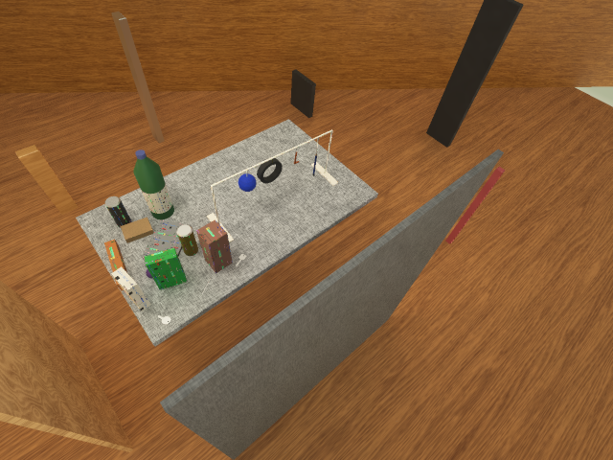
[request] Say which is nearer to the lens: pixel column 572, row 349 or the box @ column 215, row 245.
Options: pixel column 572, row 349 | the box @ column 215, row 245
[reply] the box @ column 215, row 245
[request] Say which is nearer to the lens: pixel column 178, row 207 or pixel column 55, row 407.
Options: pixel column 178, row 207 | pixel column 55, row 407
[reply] pixel column 55, row 407
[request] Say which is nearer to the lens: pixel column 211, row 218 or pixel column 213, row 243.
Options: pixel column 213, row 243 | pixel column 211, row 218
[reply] pixel column 213, row 243
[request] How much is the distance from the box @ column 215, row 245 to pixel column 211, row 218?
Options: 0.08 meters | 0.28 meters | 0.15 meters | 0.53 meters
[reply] 0.28 meters
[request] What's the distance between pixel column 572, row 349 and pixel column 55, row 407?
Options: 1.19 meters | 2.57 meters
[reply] 2.57 meters
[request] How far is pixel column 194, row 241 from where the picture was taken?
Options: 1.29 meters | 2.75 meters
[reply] 1.29 meters
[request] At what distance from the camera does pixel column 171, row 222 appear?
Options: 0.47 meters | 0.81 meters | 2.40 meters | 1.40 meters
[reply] 1.40 meters
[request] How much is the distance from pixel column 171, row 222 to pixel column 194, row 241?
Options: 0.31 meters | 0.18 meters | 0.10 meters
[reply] 0.18 meters
